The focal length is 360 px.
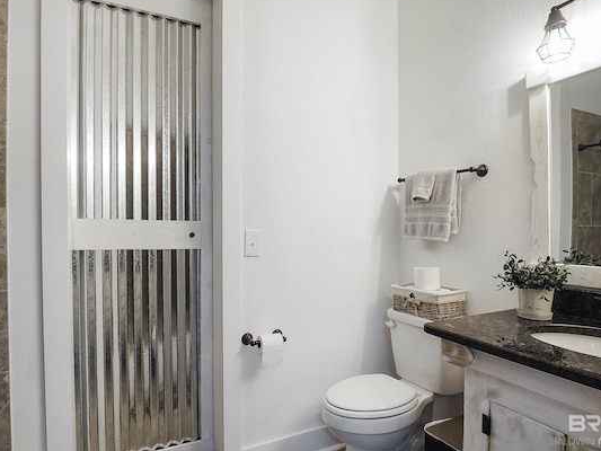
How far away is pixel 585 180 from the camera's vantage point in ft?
4.60

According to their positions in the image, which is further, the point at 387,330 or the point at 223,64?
the point at 387,330

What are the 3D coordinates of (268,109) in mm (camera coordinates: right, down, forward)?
(-159, -572, 1764)

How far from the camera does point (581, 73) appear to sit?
1.39 m

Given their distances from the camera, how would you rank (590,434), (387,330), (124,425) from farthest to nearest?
(387,330) → (124,425) → (590,434)

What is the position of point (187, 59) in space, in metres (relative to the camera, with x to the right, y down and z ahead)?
(-0.55, -0.80, 1.70)

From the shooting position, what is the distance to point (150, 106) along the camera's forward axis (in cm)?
162

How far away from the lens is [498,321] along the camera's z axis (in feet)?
4.21

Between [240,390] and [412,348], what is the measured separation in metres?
0.85

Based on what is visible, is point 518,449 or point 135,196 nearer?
point 518,449

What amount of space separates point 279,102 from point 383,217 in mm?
894

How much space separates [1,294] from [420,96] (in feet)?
7.05

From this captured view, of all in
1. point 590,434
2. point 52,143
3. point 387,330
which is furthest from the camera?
point 387,330

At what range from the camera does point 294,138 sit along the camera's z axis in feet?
6.02

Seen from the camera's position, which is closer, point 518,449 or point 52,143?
point 518,449

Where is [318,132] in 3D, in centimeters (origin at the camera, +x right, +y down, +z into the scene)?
(9, -49, 191)

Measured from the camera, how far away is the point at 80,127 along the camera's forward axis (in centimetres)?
147

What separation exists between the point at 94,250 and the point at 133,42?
94 centimetres

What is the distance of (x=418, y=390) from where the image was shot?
171 cm

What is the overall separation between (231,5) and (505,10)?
1223 mm

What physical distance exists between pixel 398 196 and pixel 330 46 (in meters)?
0.93

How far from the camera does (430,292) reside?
1730mm

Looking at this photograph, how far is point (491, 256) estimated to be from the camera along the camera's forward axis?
1.70m
